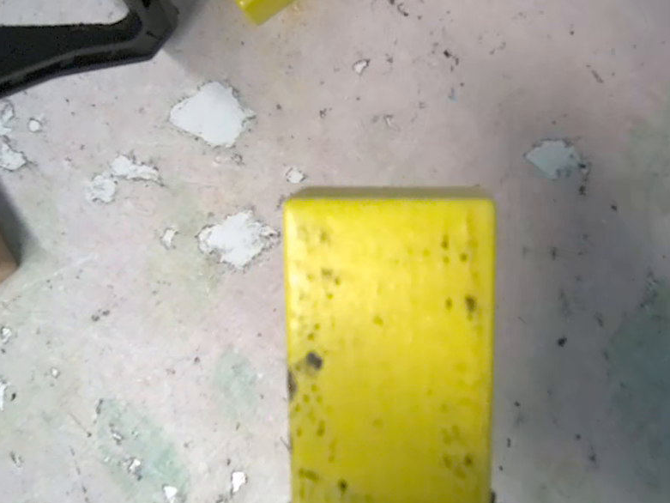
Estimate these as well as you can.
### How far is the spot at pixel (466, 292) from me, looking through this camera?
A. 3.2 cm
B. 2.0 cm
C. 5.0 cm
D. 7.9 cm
D.

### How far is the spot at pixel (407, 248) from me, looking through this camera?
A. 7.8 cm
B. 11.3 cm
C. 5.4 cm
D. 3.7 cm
A.

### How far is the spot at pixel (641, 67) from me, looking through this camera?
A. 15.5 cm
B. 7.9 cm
A.

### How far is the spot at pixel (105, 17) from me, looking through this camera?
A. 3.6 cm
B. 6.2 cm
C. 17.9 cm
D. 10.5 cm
C.

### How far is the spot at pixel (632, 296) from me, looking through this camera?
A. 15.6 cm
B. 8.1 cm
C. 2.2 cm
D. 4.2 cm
A.

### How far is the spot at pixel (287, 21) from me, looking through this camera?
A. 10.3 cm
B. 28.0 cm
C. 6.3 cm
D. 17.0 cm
D.

